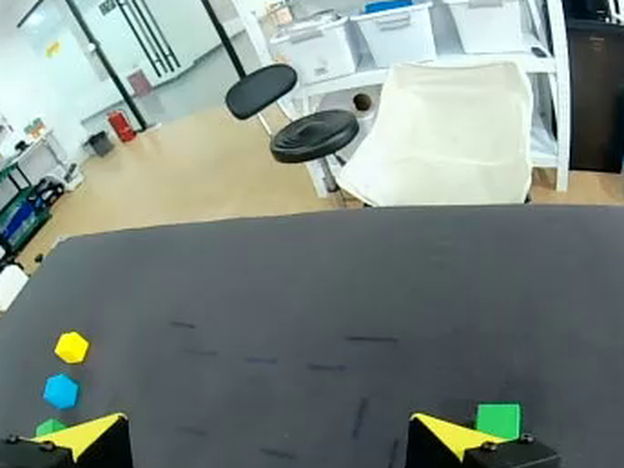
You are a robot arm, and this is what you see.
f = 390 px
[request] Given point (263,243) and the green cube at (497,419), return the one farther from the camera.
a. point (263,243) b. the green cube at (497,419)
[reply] a. point (263,243)
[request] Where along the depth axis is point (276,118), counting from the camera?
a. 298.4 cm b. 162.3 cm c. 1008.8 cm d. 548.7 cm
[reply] a. 298.4 cm
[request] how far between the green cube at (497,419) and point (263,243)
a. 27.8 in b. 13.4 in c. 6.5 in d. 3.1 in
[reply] b. 13.4 in
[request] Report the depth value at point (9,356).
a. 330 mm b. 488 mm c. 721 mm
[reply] b. 488 mm
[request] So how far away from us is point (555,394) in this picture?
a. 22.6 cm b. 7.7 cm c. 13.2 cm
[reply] a. 22.6 cm
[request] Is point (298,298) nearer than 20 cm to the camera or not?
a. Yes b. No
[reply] b. No
